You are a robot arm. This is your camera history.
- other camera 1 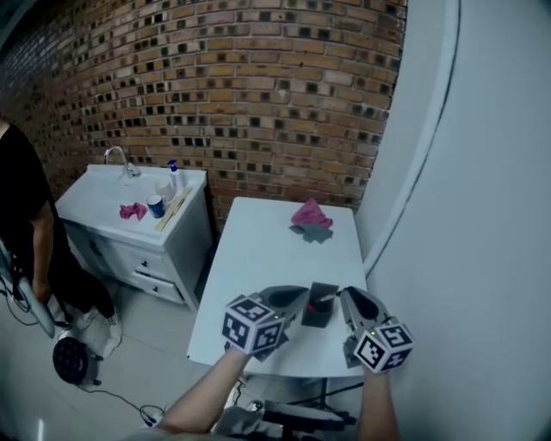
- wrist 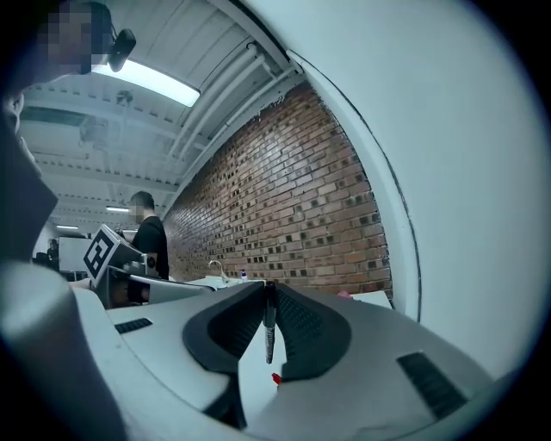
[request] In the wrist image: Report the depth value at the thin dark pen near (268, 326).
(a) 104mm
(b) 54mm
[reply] a
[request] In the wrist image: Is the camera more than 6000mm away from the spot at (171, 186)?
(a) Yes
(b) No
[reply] b
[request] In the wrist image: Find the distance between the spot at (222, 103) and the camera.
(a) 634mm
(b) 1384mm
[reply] b
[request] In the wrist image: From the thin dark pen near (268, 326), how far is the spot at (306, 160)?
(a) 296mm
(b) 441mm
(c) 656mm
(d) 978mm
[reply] d
